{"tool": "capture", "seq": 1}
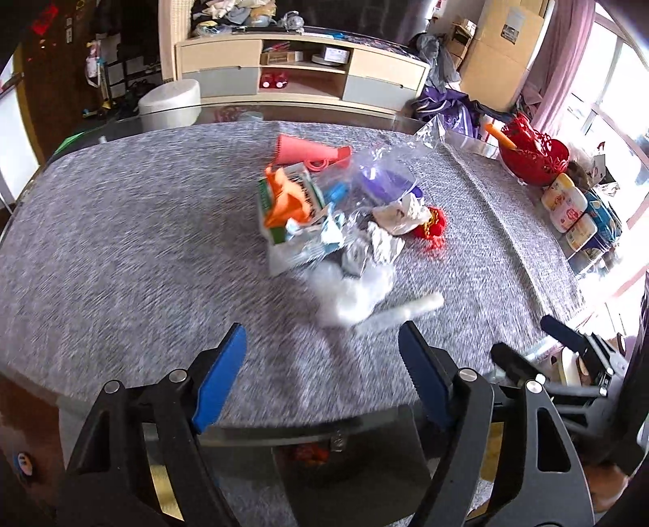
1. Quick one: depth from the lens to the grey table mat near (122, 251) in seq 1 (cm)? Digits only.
17.9
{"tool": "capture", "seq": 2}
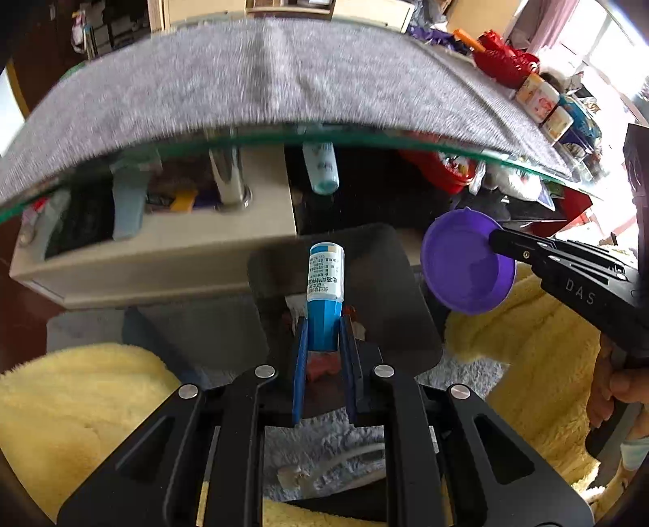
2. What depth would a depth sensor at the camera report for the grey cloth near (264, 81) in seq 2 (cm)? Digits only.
16.5
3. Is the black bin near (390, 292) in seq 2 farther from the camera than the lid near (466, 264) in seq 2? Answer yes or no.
yes
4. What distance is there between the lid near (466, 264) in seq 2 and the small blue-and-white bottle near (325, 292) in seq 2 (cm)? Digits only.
11.5
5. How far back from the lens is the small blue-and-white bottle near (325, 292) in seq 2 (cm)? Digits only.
12.2
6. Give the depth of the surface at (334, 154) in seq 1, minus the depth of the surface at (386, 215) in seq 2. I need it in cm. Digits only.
-6.9
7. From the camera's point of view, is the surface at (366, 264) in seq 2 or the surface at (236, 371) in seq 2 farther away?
surface at (236, 371) in seq 2
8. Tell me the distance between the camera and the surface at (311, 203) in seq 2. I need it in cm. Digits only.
33.1
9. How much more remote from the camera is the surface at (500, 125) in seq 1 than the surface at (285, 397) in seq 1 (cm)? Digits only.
105.0
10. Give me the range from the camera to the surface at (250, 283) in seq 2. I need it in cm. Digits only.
25.8
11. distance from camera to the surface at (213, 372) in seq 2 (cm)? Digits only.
39.8
